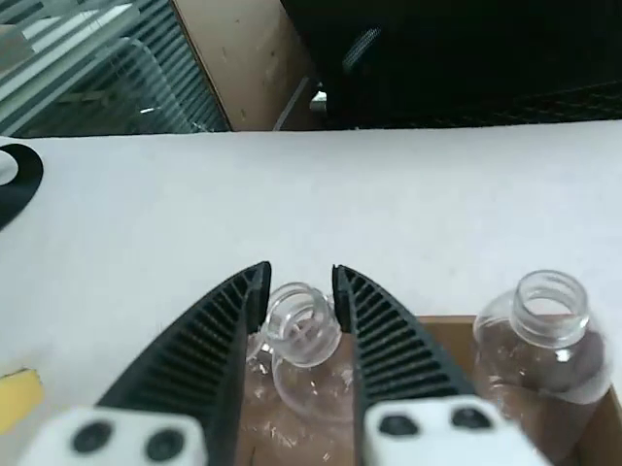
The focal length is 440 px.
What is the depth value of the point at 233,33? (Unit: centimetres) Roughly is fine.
The depth is 107 cm.
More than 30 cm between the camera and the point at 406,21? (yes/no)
yes
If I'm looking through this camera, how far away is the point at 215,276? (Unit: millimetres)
The depth is 346 mm.
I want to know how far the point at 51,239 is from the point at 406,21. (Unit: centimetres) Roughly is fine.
It's about 42 cm.
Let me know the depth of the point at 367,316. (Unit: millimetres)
Approximately 113 mm.
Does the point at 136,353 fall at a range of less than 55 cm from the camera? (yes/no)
yes
